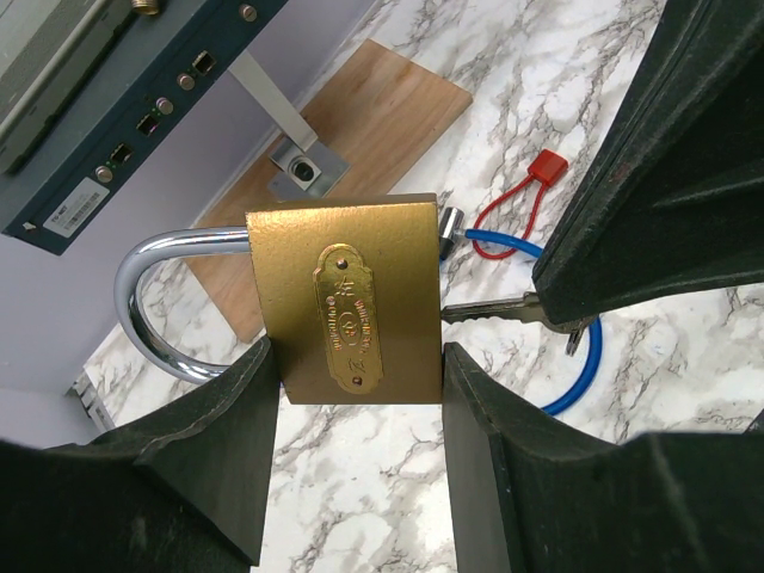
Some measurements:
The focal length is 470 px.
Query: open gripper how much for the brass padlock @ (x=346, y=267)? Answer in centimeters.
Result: 4.9 centimeters
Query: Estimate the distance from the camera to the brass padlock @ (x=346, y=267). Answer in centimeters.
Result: 12.2 centimeters
